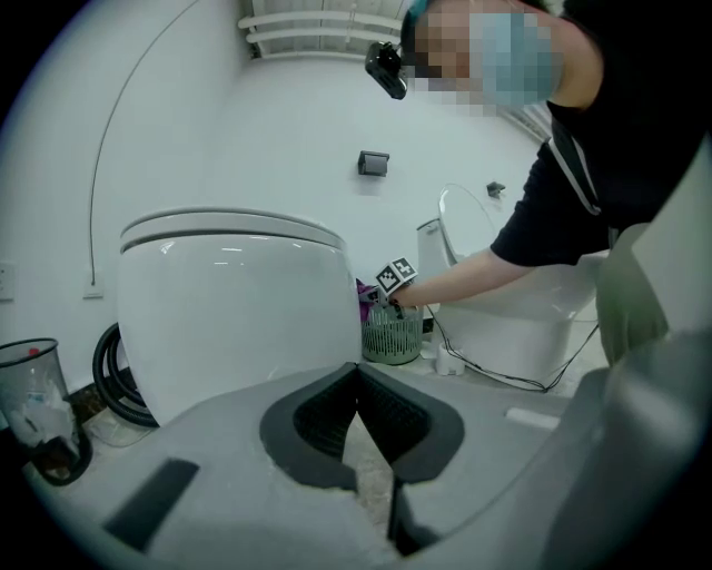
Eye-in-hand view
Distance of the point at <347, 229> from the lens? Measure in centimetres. 91.1 centimeters
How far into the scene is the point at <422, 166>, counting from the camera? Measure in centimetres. 97.3 centimeters
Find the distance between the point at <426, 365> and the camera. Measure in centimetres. 61.3 centimeters
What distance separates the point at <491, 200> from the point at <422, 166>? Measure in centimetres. 69.1 centimeters
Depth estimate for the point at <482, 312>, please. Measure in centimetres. 50.0 centimeters
